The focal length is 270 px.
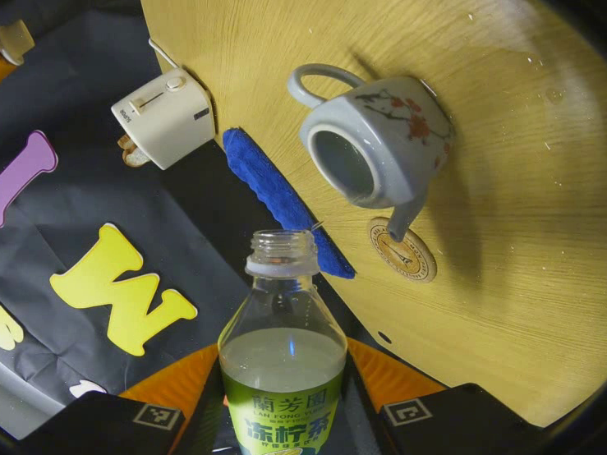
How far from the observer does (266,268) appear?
0.328 ft

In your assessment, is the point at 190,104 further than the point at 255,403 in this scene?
Yes

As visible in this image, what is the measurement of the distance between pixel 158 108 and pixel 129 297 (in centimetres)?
46.7

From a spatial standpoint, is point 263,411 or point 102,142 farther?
point 102,142

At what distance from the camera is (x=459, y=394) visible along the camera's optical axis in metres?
0.062

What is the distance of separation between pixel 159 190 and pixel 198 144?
5.71 inches

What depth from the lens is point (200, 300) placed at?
21.69 inches

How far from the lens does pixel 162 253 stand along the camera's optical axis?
509 millimetres

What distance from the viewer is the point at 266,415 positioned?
0.277 ft

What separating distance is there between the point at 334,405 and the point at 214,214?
1.681ft

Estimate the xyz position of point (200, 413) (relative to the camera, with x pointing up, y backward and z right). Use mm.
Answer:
(-76, -65, -34)

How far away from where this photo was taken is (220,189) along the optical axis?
55.2 centimetres

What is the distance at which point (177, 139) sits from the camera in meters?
0.379

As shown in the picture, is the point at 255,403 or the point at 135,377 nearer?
the point at 255,403

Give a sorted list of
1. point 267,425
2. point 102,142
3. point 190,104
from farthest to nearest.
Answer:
point 102,142 > point 190,104 > point 267,425

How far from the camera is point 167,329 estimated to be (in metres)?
0.527

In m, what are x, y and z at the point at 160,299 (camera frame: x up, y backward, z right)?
(-0.189, -0.513, -0.326)

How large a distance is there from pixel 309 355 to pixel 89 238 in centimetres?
59.5

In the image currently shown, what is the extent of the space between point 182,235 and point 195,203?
8.5cm

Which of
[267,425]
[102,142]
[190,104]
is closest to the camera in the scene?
[267,425]

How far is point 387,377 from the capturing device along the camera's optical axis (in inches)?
3.53

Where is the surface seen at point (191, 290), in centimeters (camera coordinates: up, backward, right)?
(-16.5, -54.1, -25.4)

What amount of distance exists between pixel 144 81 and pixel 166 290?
0.574m
